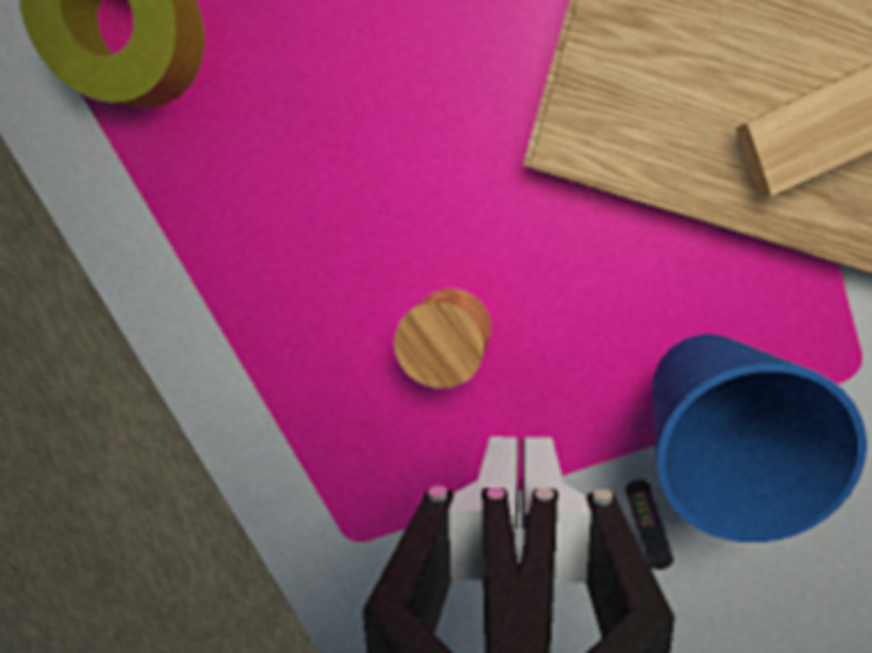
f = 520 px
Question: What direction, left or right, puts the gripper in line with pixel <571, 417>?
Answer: Right.

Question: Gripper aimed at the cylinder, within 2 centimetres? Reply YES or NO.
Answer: NO.

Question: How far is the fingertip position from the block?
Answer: 18.6 centimetres.

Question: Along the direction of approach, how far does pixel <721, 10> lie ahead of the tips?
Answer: 9.5 centimetres.

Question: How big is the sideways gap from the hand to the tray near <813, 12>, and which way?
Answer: 11.9 centimetres right.

